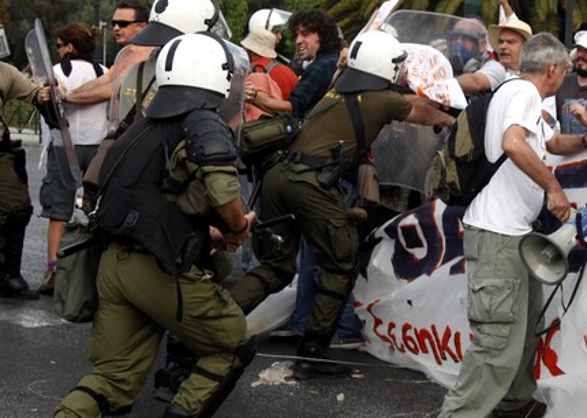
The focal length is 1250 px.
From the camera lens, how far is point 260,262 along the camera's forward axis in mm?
7394

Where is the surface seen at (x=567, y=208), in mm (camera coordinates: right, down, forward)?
(1182, -3, 5371)

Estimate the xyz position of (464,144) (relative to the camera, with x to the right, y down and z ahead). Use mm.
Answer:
(773, -293, 5624)

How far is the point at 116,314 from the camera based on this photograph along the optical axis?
485cm

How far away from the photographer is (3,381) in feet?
20.8

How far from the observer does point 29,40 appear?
8.02 meters

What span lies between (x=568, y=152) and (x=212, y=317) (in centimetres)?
201

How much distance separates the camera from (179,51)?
190 inches

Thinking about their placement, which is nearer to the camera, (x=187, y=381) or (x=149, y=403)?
(x=187, y=381)

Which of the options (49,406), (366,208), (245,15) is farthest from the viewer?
(245,15)

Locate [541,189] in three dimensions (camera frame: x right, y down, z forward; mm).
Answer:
(1090, -87, 5473)

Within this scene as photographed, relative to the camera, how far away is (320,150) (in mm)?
6507

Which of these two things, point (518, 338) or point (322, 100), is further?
point (322, 100)

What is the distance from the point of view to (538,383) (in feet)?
18.8

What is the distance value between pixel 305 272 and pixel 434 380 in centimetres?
111

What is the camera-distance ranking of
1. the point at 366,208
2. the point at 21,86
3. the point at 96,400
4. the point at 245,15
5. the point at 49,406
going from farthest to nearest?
the point at 245,15 → the point at 21,86 → the point at 366,208 → the point at 49,406 → the point at 96,400

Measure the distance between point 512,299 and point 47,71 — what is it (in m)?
3.82

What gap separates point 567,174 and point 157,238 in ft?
6.92

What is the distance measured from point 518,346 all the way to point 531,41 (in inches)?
53.6

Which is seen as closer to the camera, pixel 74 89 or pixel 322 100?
pixel 322 100

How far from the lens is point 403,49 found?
6.88m

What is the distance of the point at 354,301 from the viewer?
7.28 meters

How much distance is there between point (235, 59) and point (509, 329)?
1.95m
